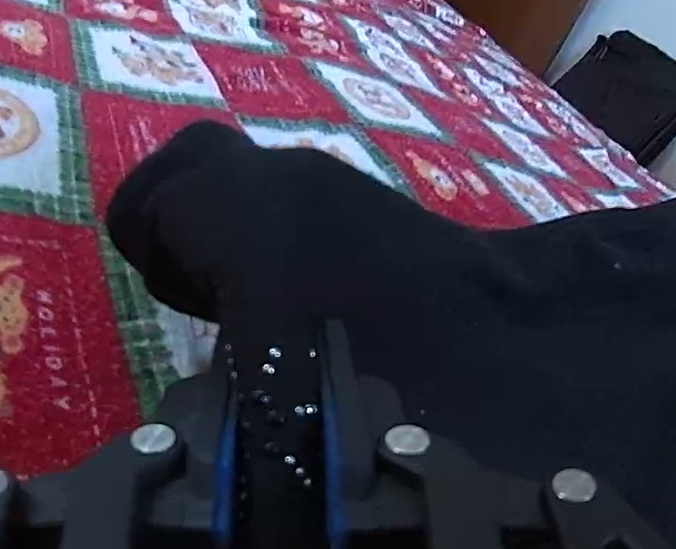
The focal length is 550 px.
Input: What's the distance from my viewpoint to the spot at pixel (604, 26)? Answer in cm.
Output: The depth is 219.1 centimeters.
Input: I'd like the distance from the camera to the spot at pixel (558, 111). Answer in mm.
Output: The depth is 760 millimeters.
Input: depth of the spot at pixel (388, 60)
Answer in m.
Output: It's about 0.489 meters away.
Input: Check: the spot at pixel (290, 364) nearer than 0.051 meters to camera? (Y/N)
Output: N.
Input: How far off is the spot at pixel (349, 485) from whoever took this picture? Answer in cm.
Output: Somewhere near 7.6 centimeters.
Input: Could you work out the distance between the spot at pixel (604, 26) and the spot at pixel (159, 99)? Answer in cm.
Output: It's about 260.2 centimeters.
